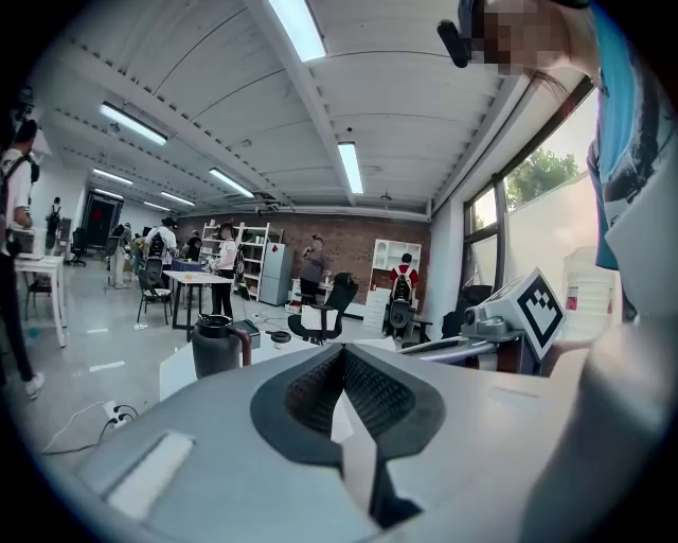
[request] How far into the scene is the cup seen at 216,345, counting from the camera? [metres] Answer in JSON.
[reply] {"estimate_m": 0.3}
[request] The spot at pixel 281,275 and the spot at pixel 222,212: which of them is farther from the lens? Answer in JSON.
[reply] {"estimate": "spot at pixel 222,212"}
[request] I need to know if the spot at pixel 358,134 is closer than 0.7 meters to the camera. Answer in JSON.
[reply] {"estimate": false}
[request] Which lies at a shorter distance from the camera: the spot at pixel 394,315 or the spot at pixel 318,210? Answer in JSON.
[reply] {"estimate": "spot at pixel 394,315"}
